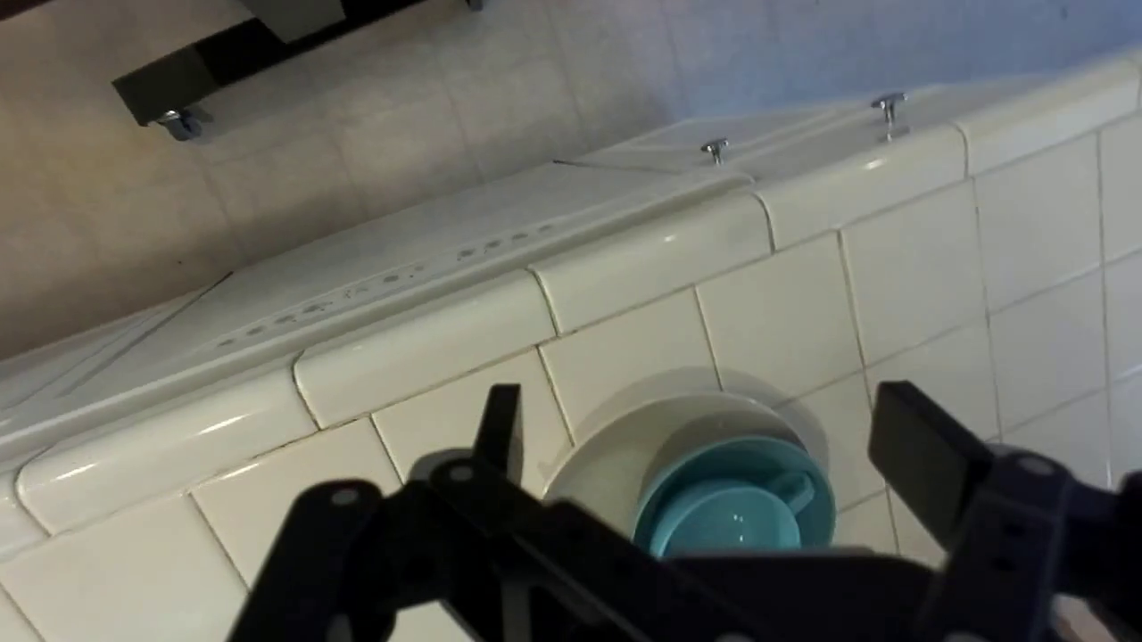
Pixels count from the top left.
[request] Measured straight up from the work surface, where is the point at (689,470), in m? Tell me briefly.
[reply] Its height is 0.046 meters.
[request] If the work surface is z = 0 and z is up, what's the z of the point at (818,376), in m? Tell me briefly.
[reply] Its height is 0.000 meters.
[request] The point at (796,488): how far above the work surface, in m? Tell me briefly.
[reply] It's 0.051 meters up.
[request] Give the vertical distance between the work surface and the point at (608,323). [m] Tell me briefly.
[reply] Its height is 0.000 meters.
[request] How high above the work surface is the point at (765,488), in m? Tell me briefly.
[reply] It's 0.046 meters up.
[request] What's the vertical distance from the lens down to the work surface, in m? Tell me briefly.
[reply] It's 0.395 meters up.
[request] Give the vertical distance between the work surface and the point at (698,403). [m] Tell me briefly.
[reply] It's 0.025 meters up.
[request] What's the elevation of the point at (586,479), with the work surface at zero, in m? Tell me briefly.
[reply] It's 0.018 meters up.
